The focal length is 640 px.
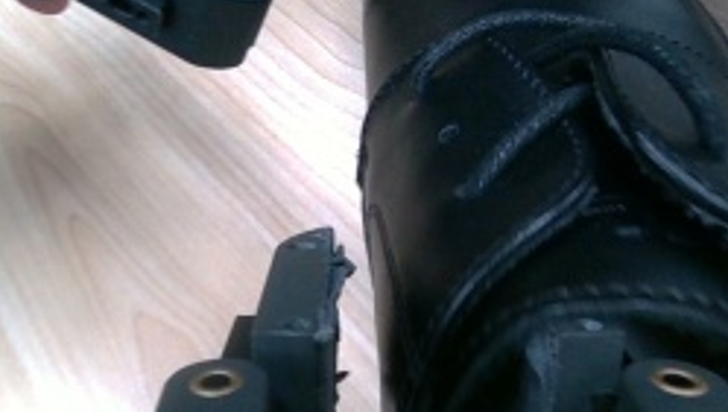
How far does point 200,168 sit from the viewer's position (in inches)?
9.51

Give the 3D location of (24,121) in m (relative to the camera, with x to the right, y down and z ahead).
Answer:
(-0.154, -0.038, 0.290)

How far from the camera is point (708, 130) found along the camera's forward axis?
0.084m

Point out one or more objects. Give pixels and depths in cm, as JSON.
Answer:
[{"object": "shoe", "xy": [618, 162], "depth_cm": 8.2}]

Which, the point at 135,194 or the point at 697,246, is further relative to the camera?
the point at 135,194

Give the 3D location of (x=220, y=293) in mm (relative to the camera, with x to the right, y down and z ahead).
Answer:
(-49, 30, 215)

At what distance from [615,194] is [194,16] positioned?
0.334 ft

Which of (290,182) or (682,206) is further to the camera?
(290,182)

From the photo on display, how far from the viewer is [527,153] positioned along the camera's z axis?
0.279 feet

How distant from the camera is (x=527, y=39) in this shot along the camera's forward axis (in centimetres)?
10.3

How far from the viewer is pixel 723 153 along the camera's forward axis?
0.270ft

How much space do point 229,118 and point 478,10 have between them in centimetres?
13.1

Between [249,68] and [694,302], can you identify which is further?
[249,68]

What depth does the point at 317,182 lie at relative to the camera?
22.1 centimetres

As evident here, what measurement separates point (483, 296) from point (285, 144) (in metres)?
0.160

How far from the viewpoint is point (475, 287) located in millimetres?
87

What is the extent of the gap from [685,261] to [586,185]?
0.57 inches

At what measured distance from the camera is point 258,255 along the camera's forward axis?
8.50 inches
